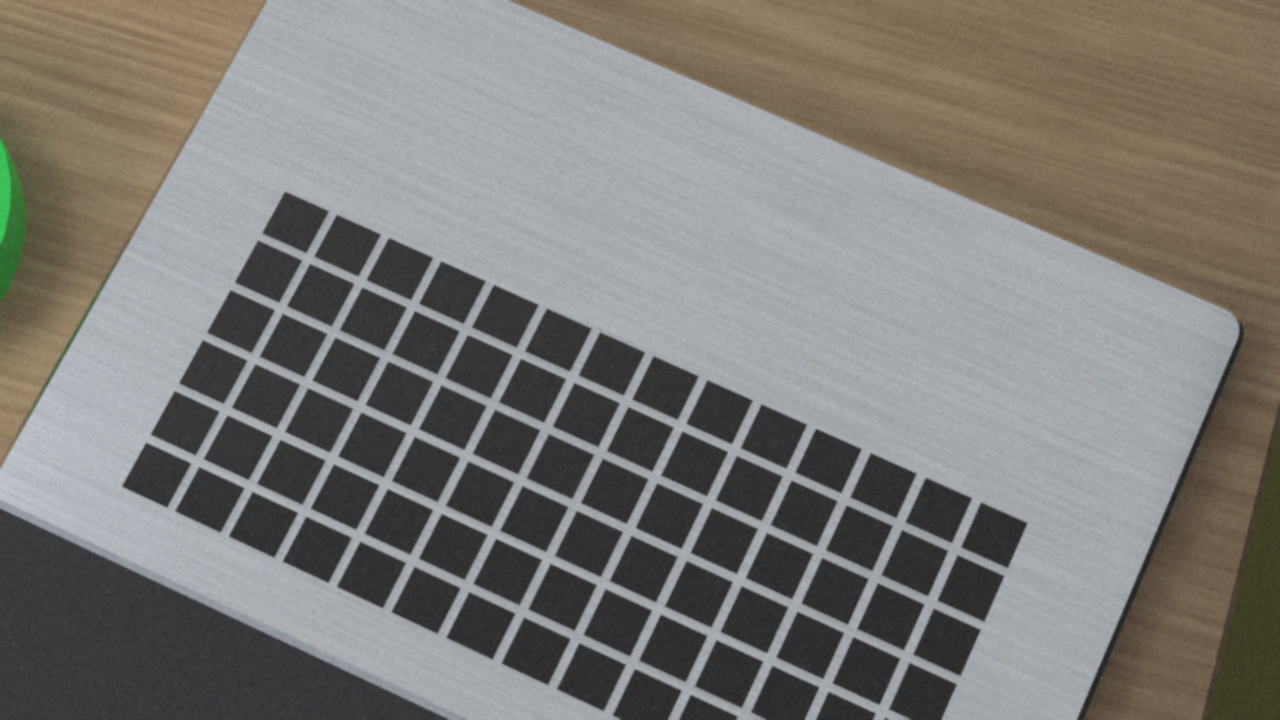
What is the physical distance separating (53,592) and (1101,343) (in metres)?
0.339

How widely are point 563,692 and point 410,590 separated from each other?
5.8 centimetres

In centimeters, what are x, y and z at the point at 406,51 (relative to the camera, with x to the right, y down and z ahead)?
(-7.8, -10.3, 91.9)

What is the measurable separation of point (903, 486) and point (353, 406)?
0.579ft

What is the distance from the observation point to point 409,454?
87.2cm

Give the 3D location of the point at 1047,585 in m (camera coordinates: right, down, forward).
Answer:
(0.127, 0.070, 0.861)

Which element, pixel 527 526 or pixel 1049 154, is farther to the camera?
pixel 1049 154

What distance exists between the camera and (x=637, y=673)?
85.0 cm

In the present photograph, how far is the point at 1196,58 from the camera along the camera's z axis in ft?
3.064

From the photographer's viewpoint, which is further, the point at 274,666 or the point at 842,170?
the point at 842,170

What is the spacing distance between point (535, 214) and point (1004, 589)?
0.637 ft

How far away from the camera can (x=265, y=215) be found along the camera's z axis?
89.9 cm

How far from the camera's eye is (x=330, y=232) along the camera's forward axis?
89.6 centimetres

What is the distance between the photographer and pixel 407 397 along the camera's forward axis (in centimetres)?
87.8

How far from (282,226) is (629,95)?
0.123m

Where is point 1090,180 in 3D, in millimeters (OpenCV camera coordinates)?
(150, -60, 919)

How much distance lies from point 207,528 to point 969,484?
9.47 inches

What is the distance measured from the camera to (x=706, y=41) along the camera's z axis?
934 millimetres

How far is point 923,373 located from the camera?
884 mm

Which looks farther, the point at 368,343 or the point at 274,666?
the point at 368,343

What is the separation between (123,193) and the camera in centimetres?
91.4
